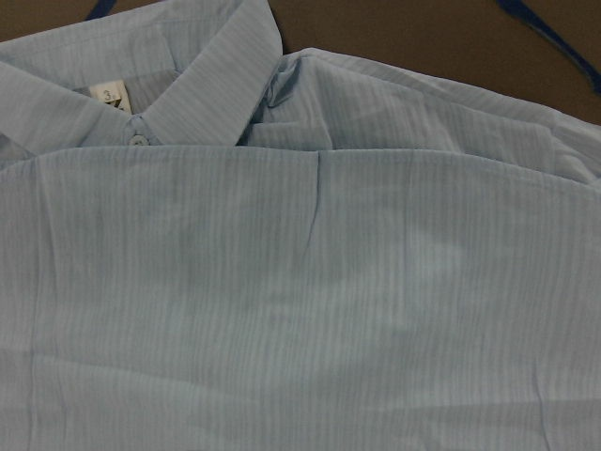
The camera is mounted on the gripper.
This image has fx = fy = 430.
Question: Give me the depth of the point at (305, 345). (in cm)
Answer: The point at (305, 345) sits about 27.8 cm away.

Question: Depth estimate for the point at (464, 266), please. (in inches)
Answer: Maybe 10.2 in.

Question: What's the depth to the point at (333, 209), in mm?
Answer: 267 mm or so.

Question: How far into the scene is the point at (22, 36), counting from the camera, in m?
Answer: 0.283 m or so.

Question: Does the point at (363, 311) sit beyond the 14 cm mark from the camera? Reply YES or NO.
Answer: YES

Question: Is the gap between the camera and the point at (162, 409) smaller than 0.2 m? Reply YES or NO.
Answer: NO

